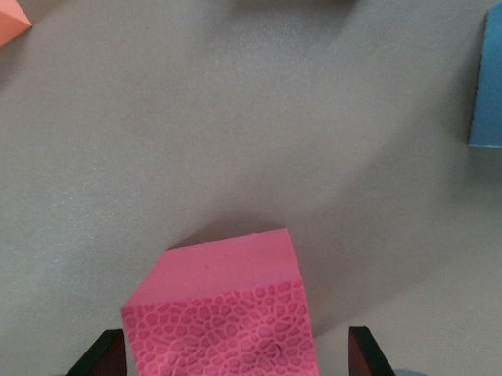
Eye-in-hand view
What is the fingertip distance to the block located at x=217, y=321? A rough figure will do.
5cm
